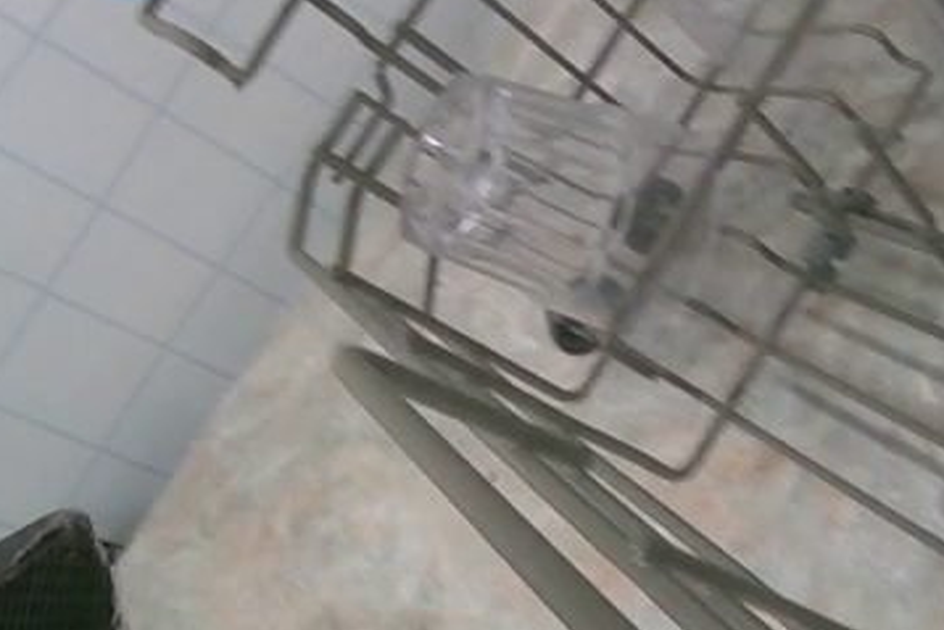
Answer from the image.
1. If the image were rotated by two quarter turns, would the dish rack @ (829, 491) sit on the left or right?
Left
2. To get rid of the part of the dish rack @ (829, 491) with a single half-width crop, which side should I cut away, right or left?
Right
